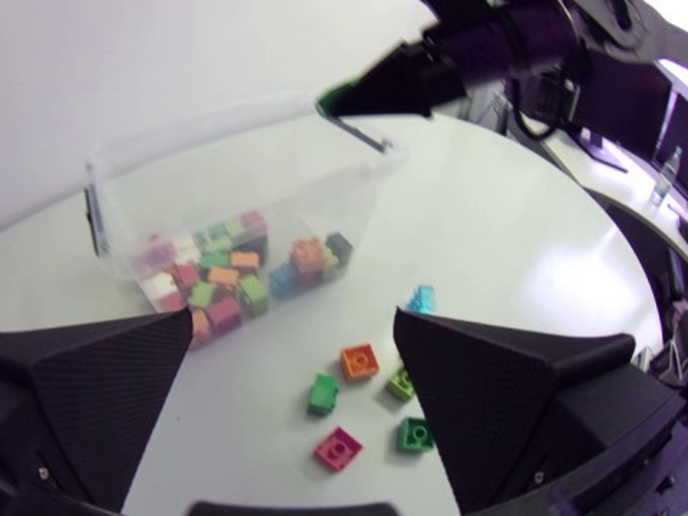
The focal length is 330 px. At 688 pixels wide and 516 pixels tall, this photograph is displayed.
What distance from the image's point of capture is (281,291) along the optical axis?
34.3cm

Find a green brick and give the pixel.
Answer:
(334, 99)

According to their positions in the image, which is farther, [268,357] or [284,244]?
[268,357]

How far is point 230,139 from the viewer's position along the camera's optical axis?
34.5 centimetres

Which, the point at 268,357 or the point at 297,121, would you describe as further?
the point at 297,121

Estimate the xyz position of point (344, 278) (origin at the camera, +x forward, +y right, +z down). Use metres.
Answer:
(0.413, 0.001, 0.026)

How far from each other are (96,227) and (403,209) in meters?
0.448

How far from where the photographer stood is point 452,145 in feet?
2.462

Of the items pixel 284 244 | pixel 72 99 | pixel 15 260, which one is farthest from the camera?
pixel 72 99

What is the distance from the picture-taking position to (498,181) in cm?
66.7

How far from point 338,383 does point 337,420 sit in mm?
41

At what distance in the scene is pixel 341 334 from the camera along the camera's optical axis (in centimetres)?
35.7

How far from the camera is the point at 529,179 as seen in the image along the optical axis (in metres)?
0.710

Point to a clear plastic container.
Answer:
(119,201)

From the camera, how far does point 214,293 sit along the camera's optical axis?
10.44 inches

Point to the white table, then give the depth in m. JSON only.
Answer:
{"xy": [521, 245], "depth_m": 0.522}

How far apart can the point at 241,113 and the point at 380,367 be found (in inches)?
12.86

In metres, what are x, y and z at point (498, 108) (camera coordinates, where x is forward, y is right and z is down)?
(1.312, 0.764, -0.684)

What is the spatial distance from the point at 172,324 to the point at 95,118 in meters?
0.544

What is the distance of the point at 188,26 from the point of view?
1.354 ft
